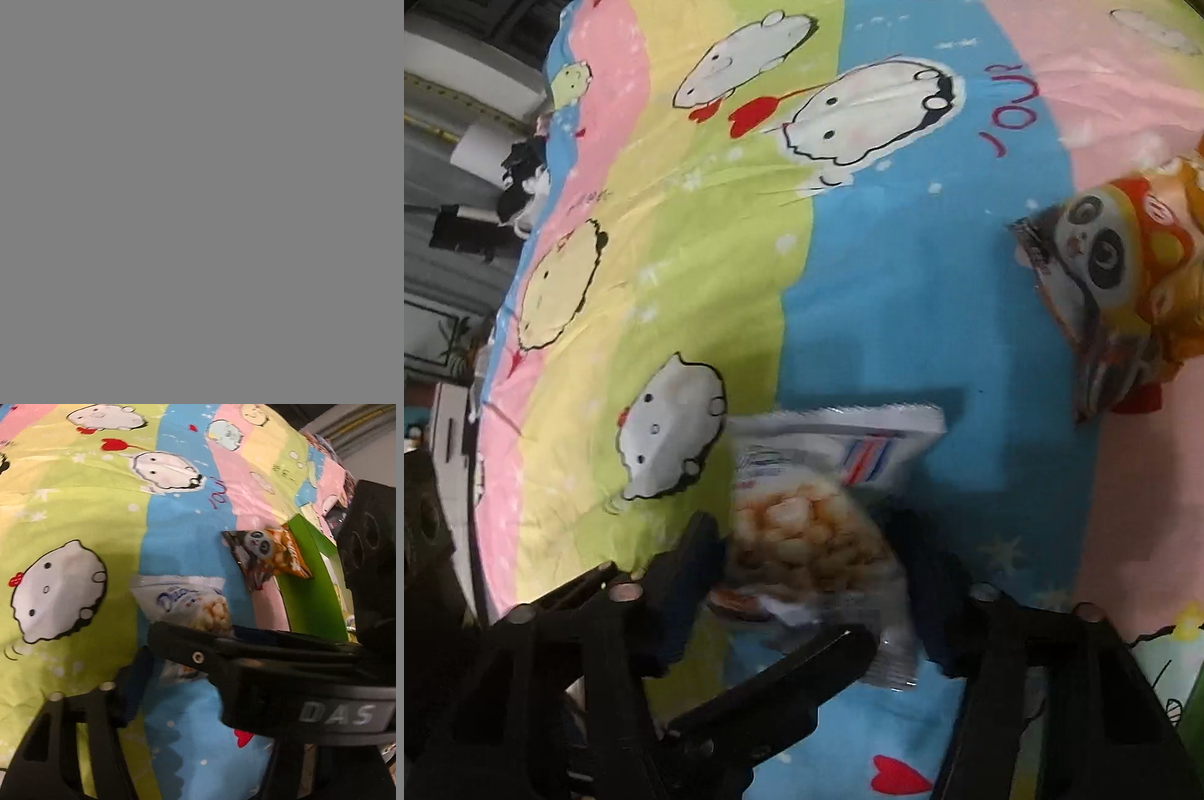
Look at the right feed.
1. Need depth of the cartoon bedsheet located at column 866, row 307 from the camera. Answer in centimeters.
About 13.6 cm.
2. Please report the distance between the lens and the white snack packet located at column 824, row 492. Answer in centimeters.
About 9.5 cm.
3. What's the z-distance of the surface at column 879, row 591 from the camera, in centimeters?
About 8.5 cm.
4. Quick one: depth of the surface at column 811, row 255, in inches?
About 6.1 in.
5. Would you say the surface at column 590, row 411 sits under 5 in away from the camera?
No.
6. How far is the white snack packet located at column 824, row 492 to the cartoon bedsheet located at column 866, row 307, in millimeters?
About 73 mm.
